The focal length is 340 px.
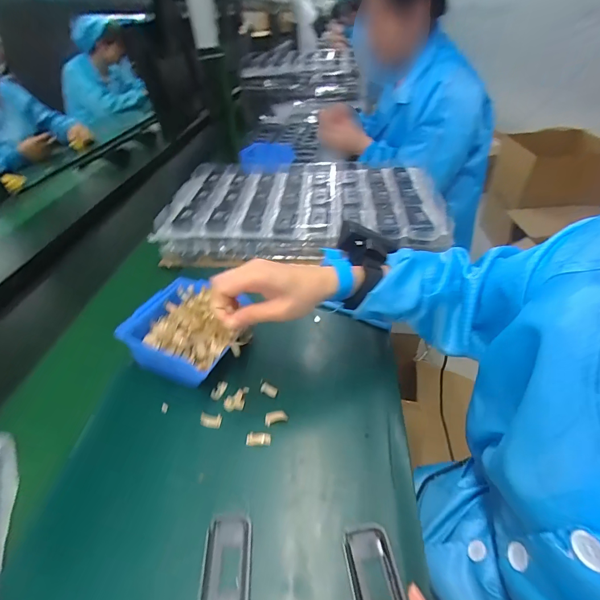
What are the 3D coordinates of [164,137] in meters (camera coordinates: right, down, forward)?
(-0.498, -0.599, 1.266)

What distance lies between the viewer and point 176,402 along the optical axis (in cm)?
41.1

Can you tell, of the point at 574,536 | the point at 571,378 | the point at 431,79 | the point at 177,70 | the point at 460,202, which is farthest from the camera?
the point at 177,70

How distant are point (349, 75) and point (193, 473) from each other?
1.432 metres

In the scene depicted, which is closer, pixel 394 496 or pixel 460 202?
pixel 394 496

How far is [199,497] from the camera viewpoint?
0.337 metres

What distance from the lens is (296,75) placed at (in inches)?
52.35

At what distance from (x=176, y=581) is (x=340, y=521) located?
0.144 m

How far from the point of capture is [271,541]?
29.5cm

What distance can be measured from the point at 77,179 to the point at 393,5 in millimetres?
1049

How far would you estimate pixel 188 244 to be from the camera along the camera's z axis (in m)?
0.613

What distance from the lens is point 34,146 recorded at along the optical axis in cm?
124.7

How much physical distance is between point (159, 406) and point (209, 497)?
0.411 ft

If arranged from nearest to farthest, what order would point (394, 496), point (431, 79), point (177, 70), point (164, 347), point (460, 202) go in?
1. point (394, 496)
2. point (164, 347)
3. point (431, 79)
4. point (460, 202)
5. point (177, 70)

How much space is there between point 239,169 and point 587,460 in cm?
82.4

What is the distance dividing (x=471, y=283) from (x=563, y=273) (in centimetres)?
12.8

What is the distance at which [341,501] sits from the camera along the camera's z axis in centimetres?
31.7

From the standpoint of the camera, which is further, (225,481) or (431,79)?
(431,79)

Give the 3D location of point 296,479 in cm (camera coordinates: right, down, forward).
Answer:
(-0.4, 17.5, 33.5)

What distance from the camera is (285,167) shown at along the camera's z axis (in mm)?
808

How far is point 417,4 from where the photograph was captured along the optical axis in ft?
2.385

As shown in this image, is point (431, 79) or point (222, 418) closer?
point (222, 418)

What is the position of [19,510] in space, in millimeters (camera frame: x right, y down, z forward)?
(-265, 199, 325)
